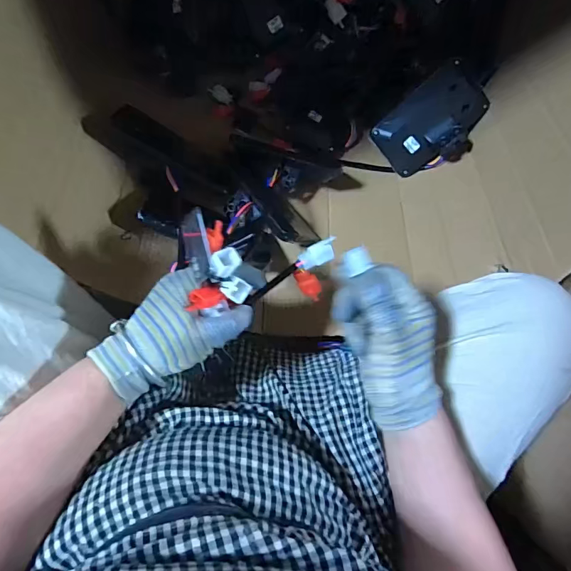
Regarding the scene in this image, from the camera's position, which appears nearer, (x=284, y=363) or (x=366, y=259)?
(x=366, y=259)

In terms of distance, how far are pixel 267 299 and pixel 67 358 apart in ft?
0.814

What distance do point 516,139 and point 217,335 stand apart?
18.39 inches

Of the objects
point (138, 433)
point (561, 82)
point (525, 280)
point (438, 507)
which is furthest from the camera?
point (561, 82)

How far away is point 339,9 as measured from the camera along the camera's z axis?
55.5 centimetres

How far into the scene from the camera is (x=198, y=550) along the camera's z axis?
0.804ft

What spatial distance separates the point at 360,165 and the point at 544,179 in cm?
27.7

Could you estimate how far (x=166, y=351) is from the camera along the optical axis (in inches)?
13.01

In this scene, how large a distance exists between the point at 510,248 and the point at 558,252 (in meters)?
0.068

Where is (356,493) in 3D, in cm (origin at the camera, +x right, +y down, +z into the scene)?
(6.0, 17.5, 36.1)

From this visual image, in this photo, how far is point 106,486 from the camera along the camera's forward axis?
0.990 feet

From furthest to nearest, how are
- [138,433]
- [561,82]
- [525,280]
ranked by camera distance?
[561,82], [525,280], [138,433]

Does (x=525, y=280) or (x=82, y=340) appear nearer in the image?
(x=82, y=340)

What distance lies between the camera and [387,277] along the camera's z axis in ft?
1.127

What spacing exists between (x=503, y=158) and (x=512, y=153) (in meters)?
0.014

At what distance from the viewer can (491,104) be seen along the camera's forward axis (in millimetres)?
607

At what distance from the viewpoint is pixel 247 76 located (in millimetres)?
679

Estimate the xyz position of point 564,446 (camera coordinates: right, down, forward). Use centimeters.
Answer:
(28.7, 16.5, 43.6)

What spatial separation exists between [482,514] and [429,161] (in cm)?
47.6

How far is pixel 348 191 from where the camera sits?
64.1 cm

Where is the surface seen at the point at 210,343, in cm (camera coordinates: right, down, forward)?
(-6.0, 4.6, 33.8)

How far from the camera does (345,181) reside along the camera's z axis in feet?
2.120
